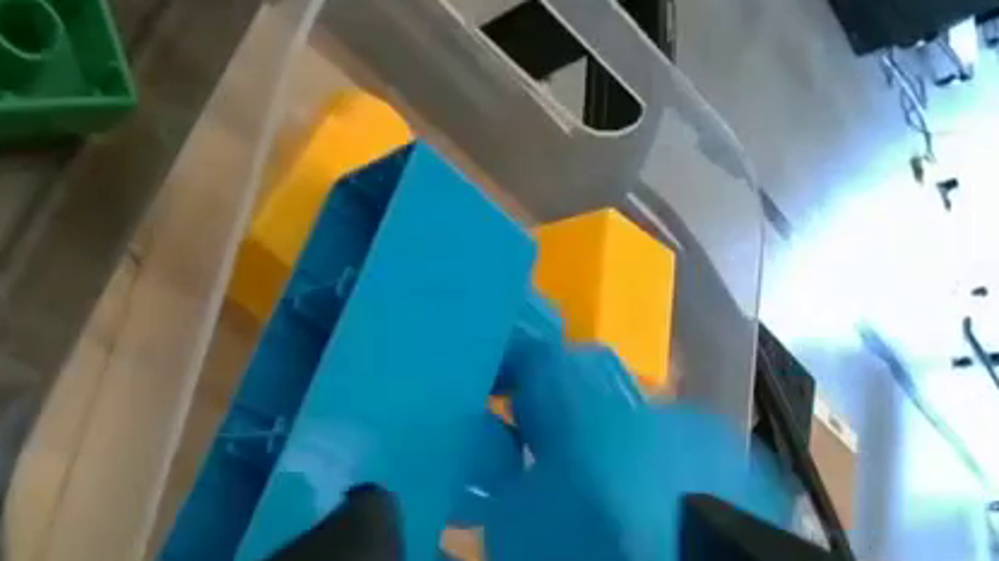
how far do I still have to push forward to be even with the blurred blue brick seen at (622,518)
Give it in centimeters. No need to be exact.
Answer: 3
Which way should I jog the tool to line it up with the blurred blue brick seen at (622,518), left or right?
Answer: right
